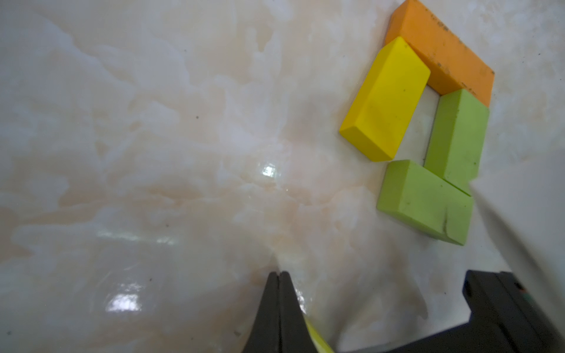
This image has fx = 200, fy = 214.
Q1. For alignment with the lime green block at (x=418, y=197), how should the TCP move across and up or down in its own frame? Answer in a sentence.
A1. Move the gripper 0.078 metres to the right and 0.026 metres up.

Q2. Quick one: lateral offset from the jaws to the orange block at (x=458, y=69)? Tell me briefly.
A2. From here, 0.114 metres to the right.

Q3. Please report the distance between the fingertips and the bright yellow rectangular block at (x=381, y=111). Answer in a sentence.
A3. I estimate 0.097 metres.

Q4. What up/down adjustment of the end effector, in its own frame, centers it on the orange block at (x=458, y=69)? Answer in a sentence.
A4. The TCP, moving up or down in the gripper frame to center on the orange block at (x=458, y=69), needs to go 0.086 metres up.

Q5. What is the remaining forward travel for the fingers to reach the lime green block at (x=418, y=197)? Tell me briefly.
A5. 0.031 metres more.

